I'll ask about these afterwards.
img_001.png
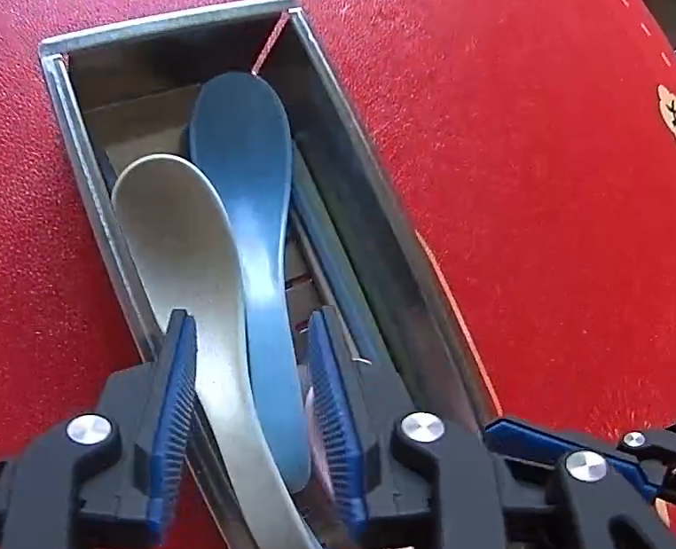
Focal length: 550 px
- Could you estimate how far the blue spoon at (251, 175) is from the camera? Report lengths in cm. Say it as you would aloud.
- Nineteen centimetres.
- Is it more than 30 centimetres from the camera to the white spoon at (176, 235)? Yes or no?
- No.
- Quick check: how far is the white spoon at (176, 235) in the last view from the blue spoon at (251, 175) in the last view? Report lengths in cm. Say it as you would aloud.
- Four centimetres.
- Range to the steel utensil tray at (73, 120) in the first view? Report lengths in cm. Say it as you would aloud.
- Fourteen centimetres.
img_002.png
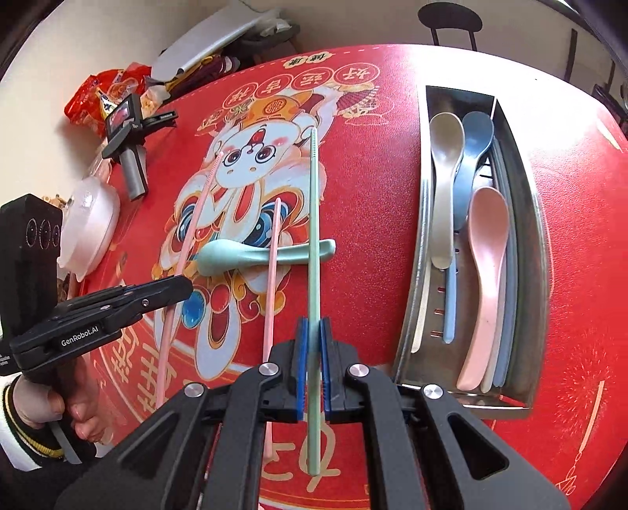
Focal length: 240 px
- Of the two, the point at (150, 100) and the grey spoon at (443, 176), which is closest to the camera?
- The grey spoon at (443, 176).
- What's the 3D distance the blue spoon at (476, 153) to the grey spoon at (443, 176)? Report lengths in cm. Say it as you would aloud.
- Five centimetres.
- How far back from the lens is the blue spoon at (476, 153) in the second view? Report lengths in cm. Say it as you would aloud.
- Sixteen centimetres.
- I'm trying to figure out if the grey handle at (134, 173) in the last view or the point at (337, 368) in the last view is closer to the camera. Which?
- The point at (337, 368) in the last view.
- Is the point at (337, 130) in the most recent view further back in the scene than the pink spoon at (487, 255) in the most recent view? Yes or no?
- Yes.
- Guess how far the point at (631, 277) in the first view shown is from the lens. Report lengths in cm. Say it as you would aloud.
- Thirty centimetres.
